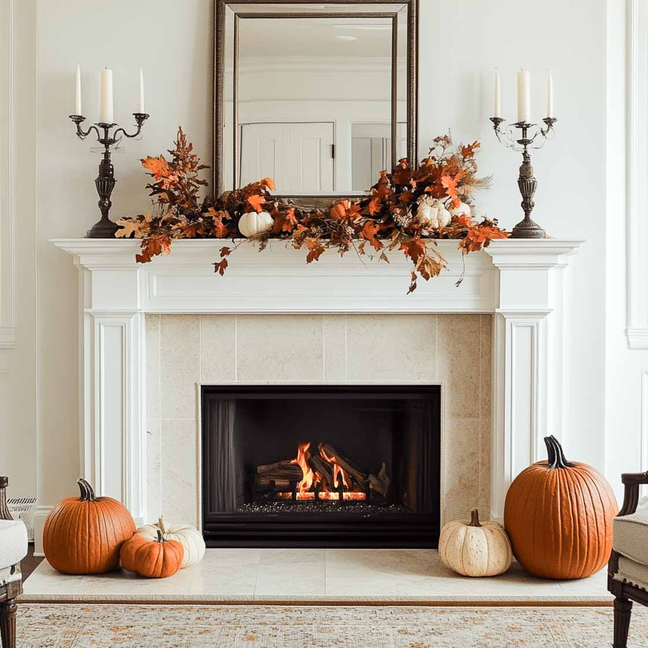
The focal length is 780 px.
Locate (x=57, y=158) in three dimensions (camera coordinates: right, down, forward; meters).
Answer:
(-1.12, -0.70, 3.27)

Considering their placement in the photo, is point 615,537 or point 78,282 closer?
point 615,537

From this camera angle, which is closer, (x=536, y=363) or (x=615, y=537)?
(x=615, y=537)

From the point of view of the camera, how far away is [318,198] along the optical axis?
3.23 metres

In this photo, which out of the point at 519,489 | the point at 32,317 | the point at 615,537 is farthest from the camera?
the point at 32,317

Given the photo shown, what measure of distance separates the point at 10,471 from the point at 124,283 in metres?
1.15

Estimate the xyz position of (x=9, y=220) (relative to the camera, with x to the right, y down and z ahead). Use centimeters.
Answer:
(-143, -47, 353)

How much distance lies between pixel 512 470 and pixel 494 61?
170cm

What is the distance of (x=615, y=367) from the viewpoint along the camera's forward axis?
3.58 metres

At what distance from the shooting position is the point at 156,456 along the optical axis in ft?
10.7

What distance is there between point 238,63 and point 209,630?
86.7 inches

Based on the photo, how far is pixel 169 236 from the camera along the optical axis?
9.82 feet

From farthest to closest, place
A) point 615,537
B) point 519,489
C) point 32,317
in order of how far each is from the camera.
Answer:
point 32,317
point 519,489
point 615,537

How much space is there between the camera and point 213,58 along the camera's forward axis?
3.25 m

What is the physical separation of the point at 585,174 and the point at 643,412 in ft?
3.74

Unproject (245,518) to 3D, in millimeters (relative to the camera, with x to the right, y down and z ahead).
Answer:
(-336, 835, 3335)

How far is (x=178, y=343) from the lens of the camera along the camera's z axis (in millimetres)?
3257

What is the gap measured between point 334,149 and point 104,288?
3.62ft

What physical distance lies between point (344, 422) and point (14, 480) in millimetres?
1549

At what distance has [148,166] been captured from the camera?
2982 mm

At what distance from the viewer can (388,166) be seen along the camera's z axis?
3236mm

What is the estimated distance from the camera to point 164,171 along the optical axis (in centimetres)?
302
